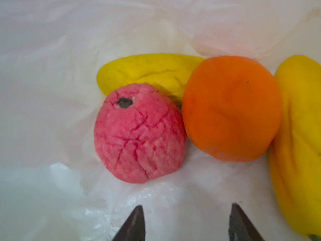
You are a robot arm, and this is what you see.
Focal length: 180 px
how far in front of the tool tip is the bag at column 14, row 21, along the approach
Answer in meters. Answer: 0.251 meters
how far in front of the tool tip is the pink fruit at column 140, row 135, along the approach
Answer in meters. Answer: 0.039 meters
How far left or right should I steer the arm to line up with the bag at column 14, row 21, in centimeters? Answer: 26.1 centimeters left
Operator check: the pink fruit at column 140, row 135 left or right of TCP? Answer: left
